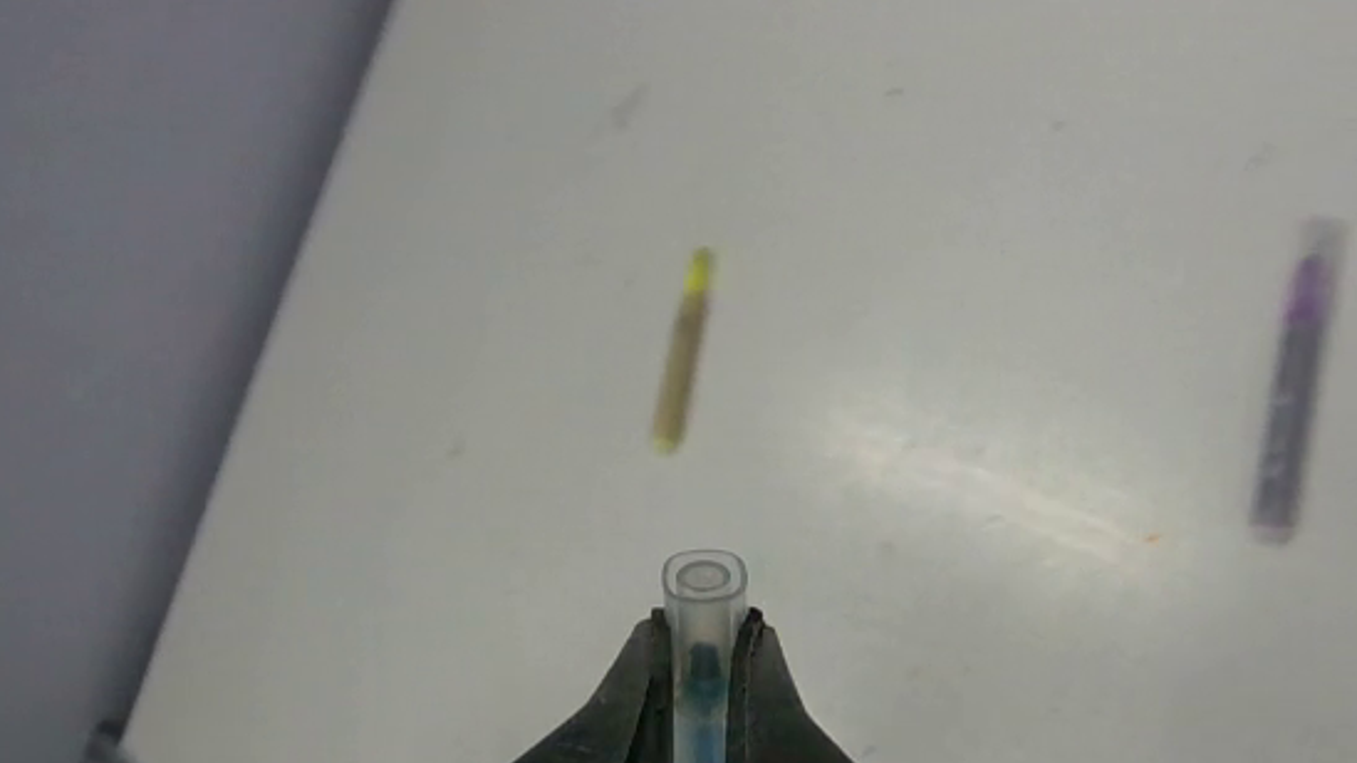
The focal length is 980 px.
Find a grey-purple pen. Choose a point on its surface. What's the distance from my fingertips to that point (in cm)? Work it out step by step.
Where the fingertips would meet: at (707, 644), depth ~ 14.9 cm
Grey-purple pen: at (1308, 310), depth ~ 35.3 cm
Forward = object depth - fingertip depth = 35.3 - 14.9 = 20.4 cm
Right of the fingertips ~ 21.2 cm
Down from the fingertips ~ -9.6 cm
Distance = sqrt(forward**2 + right**2 + down**2) = sqrt(20.4**2 + 21.2**2 + (-9.6)**2) = 30.9 cm
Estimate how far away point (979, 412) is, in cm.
41.4
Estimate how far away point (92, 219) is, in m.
0.594
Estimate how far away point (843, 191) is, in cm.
46.4
